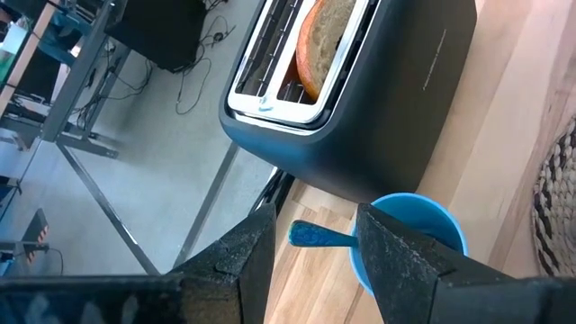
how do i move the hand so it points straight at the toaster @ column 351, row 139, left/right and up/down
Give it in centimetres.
2.7 to the right, then 0.8 up
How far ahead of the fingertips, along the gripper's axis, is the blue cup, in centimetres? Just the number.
10.0
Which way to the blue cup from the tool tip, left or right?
right
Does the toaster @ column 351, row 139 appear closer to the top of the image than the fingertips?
yes
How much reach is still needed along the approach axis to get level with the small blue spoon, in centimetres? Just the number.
7.2
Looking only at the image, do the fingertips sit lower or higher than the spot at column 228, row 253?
higher
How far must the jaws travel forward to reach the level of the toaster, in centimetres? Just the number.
8.1
